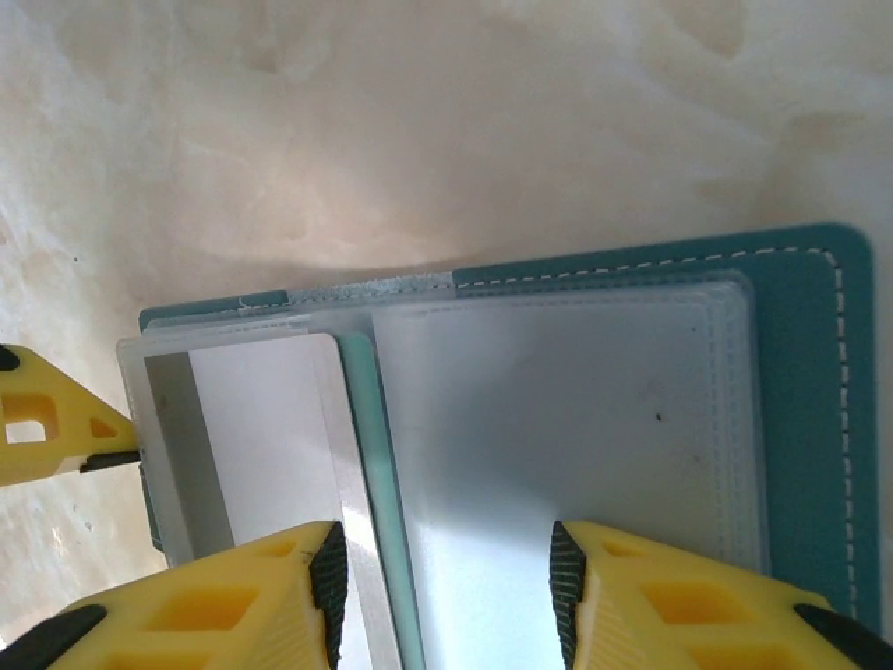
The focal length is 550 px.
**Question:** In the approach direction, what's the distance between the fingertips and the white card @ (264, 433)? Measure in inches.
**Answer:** 0.9 inches.

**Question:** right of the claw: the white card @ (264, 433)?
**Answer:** Nope.

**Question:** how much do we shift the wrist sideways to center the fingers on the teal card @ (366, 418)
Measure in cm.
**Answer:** 1.6 centimetres left.

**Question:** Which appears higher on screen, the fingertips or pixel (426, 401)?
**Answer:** Pixel (426, 401).

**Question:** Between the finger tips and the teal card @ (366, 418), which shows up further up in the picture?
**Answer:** The teal card @ (366, 418).

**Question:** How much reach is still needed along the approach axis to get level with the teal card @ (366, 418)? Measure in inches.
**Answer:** 0.8 inches.

